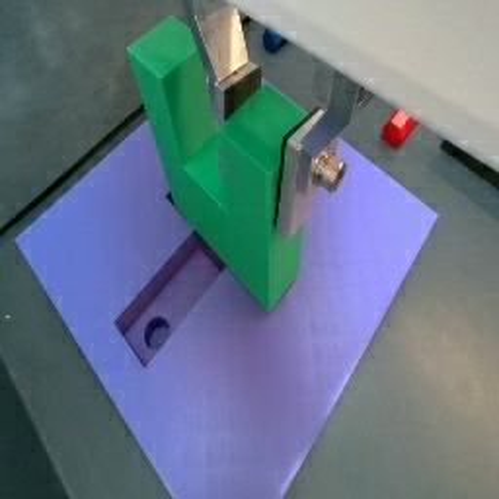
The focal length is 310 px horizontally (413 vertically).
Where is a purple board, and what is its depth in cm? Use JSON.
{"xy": [236, 398], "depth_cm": 18.5}
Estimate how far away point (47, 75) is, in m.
0.300
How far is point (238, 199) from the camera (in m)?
0.151
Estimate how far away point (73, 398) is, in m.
0.238
